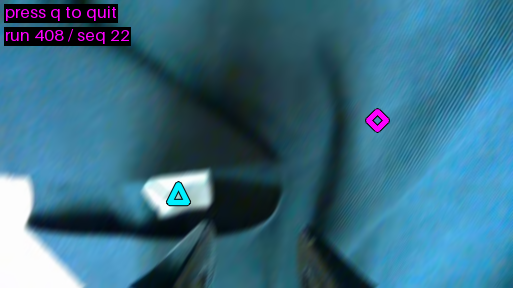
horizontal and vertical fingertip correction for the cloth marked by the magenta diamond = 5 centimeters to the right / 3 centimeters up
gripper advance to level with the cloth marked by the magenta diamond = 3 centimeters
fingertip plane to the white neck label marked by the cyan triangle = 3 centimeters
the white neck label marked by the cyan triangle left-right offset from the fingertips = 4 centimeters to the left
